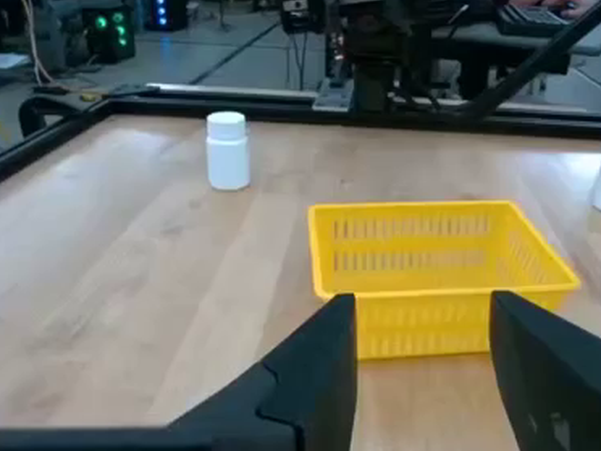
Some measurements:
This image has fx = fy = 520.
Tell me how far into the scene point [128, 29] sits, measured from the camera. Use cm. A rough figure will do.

The camera is 416 centimetres from point [128, 29].

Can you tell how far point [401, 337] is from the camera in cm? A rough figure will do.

31 centimetres.

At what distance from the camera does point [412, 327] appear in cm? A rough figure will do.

30 centimetres, roughly.

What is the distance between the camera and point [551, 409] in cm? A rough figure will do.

That's 7 centimetres.

